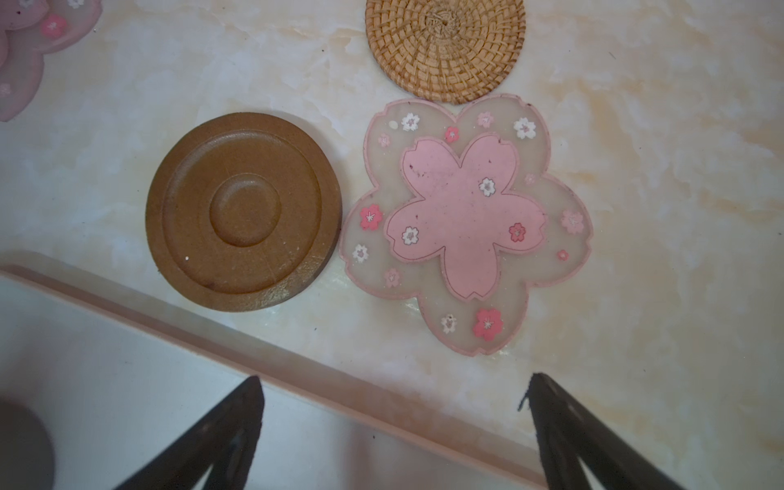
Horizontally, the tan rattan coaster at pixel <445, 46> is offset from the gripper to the right.
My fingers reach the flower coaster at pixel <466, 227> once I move 1.8 inches to the right, 0.7 inches up and 3.7 inches forward.
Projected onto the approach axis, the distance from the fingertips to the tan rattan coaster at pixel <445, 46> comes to 6.1 inches.
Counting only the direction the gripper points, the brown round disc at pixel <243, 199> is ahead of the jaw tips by 3.7 inches.
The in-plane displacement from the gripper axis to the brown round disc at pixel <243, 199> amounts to 3.6 inches to the left and 1.3 inches up.
